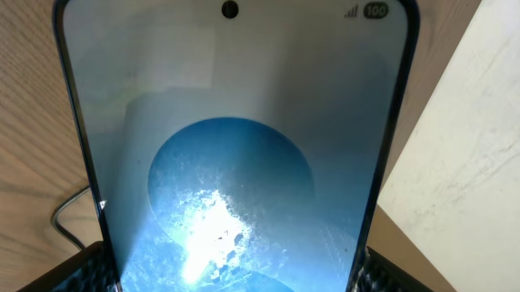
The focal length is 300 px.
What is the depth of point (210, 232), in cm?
8.5
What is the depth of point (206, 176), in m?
0.078
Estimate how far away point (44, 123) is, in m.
0.212
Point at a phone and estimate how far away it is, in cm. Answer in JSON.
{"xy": [236, 87], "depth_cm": 6.8}
